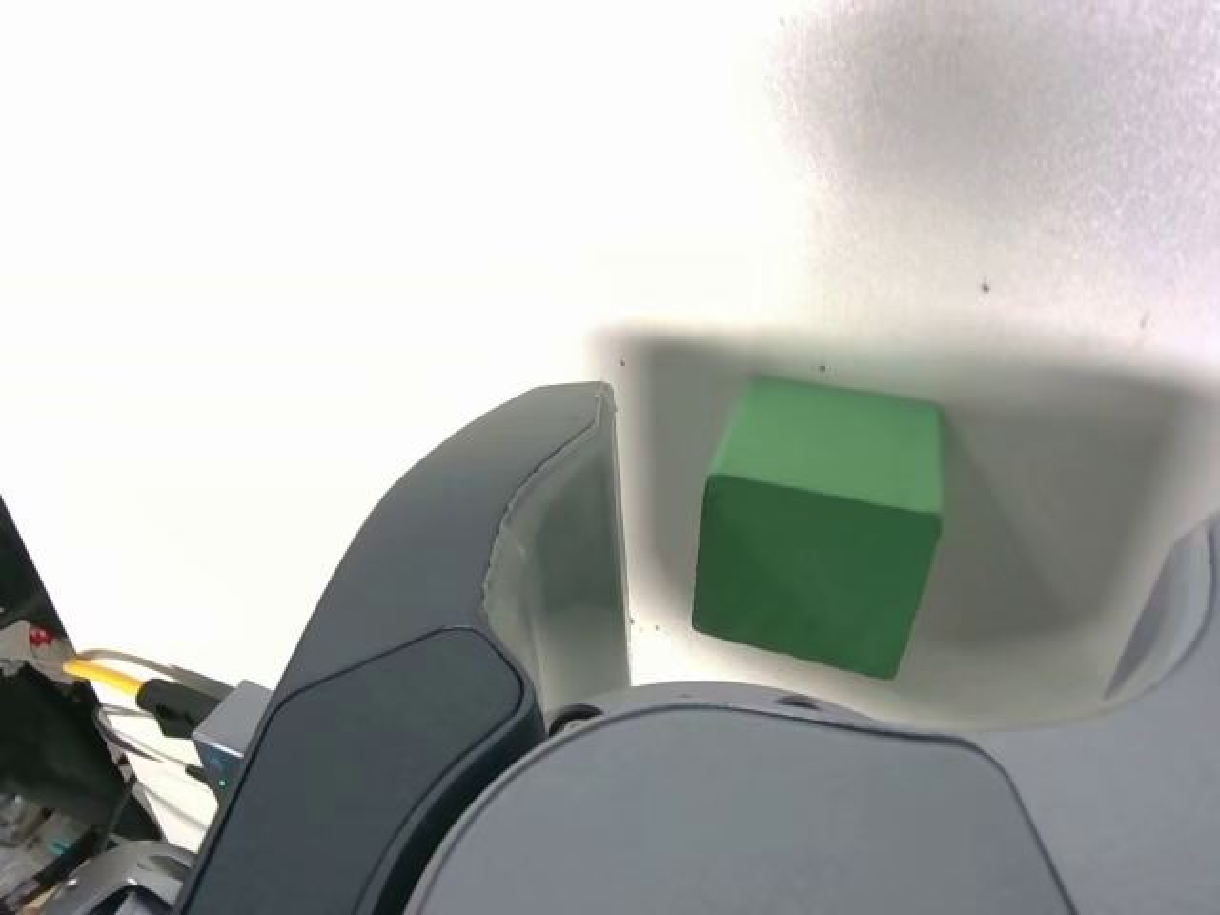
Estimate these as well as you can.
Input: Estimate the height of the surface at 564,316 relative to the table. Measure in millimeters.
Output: 0
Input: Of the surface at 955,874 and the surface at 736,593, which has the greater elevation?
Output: surface at 955,874
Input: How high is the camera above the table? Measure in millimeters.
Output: 148
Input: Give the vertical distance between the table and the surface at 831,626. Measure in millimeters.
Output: 44
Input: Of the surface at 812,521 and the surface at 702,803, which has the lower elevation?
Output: surface at 812,521
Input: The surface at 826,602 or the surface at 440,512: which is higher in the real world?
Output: surface at 440,512
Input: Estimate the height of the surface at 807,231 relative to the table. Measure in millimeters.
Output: 0
